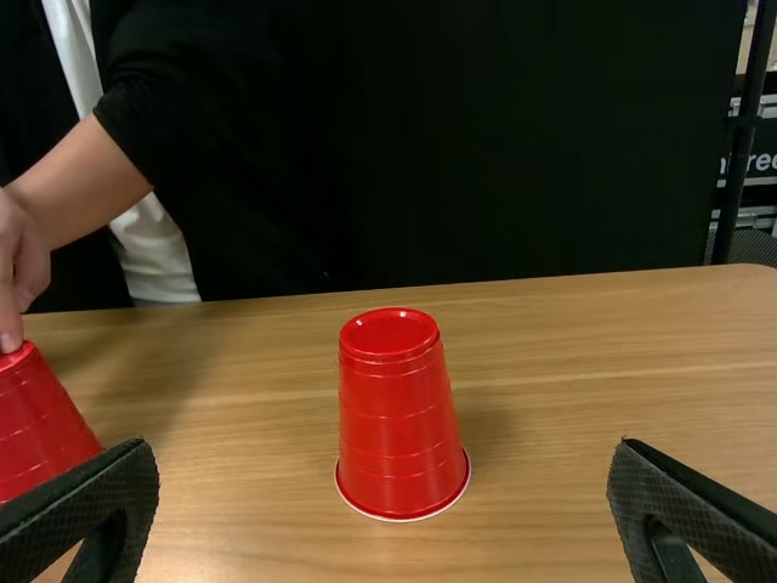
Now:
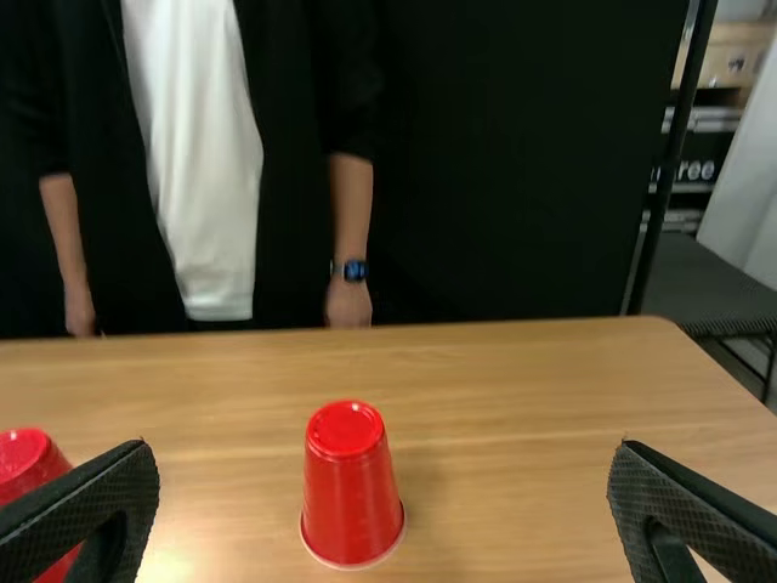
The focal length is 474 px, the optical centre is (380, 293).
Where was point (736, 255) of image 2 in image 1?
out of view
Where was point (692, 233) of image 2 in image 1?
[767, 229]
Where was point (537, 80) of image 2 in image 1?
[588, 24]
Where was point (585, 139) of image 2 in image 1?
[647, 86]
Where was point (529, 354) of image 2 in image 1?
[601, 301]
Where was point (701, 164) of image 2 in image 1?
[770, 156]
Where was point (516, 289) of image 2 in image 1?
[577, 263]
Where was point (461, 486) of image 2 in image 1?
[532, 423]
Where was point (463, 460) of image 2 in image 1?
[531, 399]
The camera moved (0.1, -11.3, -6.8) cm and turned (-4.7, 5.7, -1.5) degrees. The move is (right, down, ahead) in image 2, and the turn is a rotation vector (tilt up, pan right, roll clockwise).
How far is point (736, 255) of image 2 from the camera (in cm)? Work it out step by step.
In image 1: out of view, so can't triangulate
Depth by eye ~ 200.8 cm
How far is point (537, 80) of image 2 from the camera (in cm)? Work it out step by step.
In image 1: (588, 24)
Lens distortion: small
Corrected for the turn = (588, 24) rotated by (4.7, -5.7, 1.5) degrees = (550, -13)
Disparity in y = -13 - 80 = -93 px
Pixels from centre = -13 - 293 = -306 px
Depth = (focal length * move down - pixels from centre * move ahead) / disparity = (474 * (-11.3) - (-306) * (-6.8)) / (-93) = (-5356.2 - 2080.8) / (-93) = -7437 / (-93) = 80.0 cm
